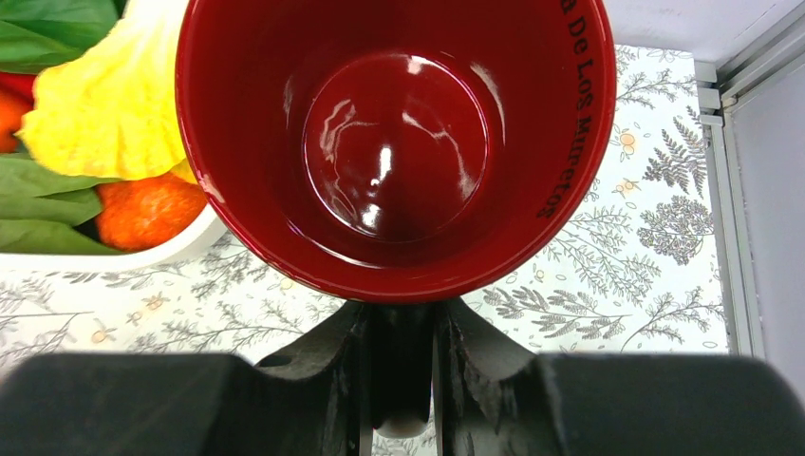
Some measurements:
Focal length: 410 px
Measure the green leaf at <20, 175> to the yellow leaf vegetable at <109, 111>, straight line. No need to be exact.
Looks like 3in.
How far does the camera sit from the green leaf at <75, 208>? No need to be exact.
About 10in.
